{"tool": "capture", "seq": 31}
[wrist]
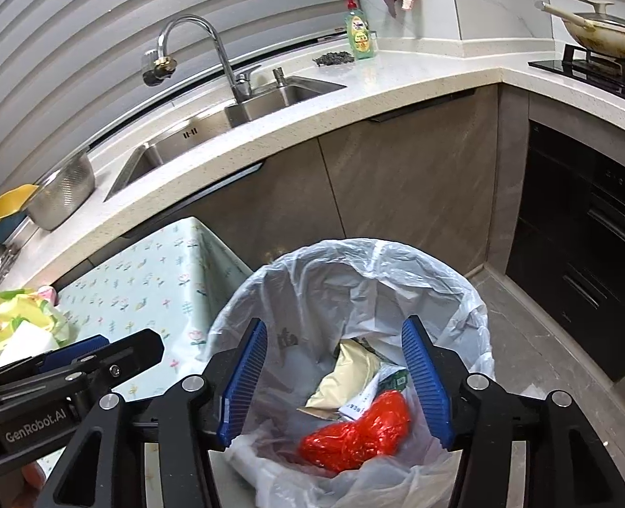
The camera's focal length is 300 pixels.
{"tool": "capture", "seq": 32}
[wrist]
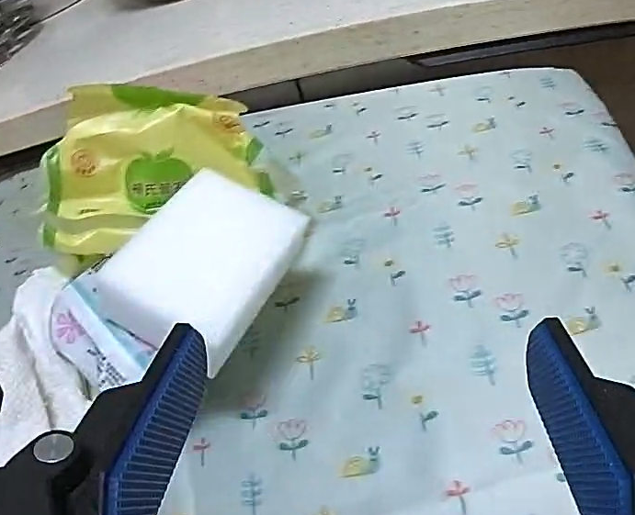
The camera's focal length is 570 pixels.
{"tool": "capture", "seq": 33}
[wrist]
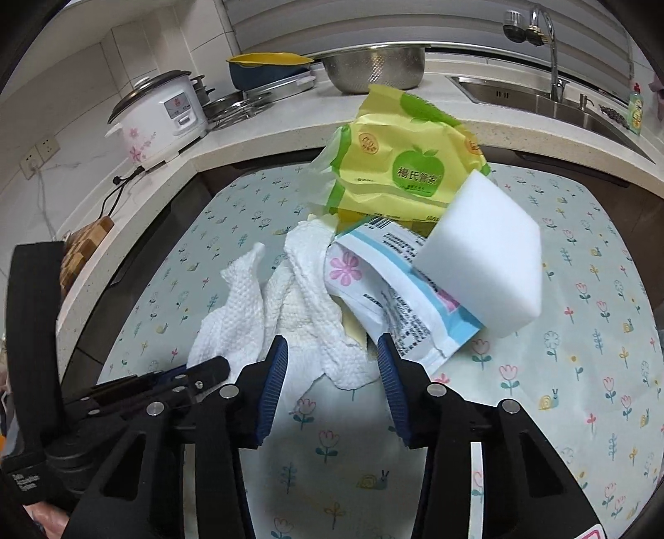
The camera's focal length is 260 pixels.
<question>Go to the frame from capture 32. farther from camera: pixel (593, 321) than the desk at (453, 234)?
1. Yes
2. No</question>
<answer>2</answer>
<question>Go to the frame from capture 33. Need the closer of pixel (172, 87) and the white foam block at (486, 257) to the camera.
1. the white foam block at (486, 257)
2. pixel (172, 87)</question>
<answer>1</answer>
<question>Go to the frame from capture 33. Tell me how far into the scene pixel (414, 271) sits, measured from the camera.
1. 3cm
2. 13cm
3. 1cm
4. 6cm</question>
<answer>2</answer>
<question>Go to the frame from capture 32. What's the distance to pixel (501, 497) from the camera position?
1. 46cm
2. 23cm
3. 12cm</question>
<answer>2</answer>
